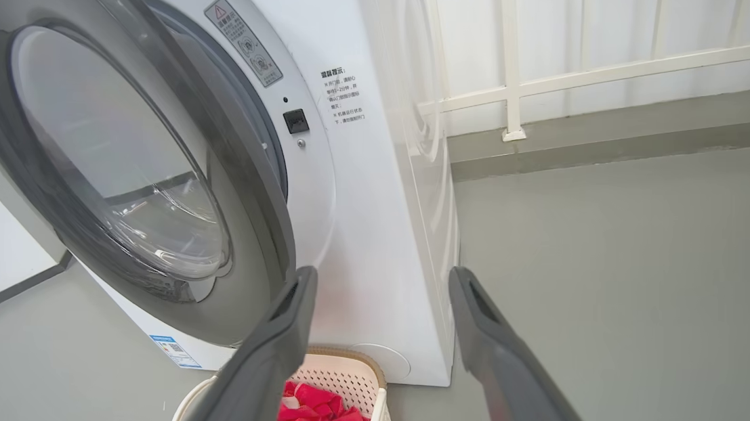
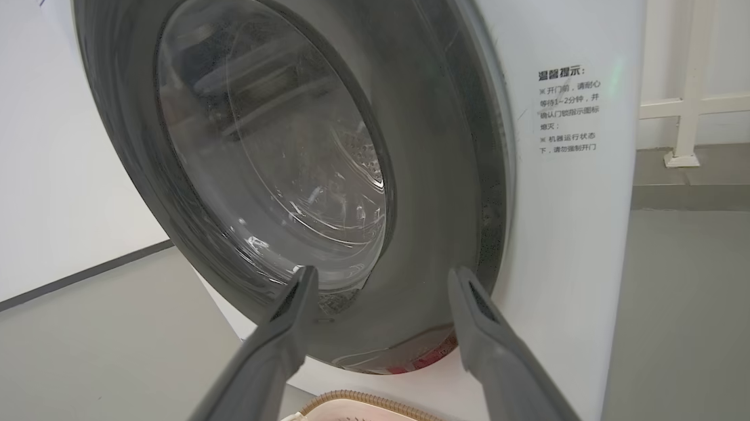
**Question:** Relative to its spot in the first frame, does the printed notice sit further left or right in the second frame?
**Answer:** Right

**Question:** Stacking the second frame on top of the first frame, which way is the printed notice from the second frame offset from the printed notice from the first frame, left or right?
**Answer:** Right

